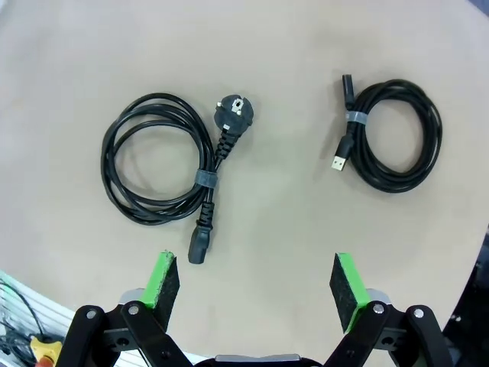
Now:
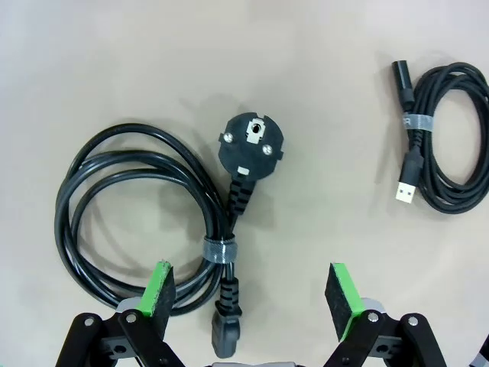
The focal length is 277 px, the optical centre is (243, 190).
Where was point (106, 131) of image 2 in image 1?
[146, 96]
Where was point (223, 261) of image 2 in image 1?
[207, 185]
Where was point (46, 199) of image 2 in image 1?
[96, 133]
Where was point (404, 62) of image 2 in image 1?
[349, 75]
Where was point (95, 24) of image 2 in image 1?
[153, 28]
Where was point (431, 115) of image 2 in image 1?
[366, 112]
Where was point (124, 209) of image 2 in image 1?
[149, 146]
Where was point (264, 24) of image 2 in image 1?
[258, 44]
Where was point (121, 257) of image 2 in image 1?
[139, 179]
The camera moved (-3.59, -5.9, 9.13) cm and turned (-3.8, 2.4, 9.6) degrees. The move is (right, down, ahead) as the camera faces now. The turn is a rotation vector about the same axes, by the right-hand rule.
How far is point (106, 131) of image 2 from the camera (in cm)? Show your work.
Same point in image 1: (146, 96)
Lens distortion: too large to triangulate
Estimated depth ≈ 15.8 cm
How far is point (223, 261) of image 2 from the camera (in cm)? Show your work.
Same point in image 1: (207, 185)
Lens distortion: small
With the camera's turn undone = (207, 185) rotated by (3.8, -2.4, -9.6) degrees = (193, 174)
Parallax in y = 174 - 261 = -87 px
Pixels from centre = 174 - 190 = -16 px
Depth = (focal length * move down - pixels from centre * move ahead) / parallax = (277 * (-5.9) - (-16) * 9.13) / (-87) = (-1634.3 - (-146.08)) / (-87) = -1488.22 / (-87) = 17.1 cm
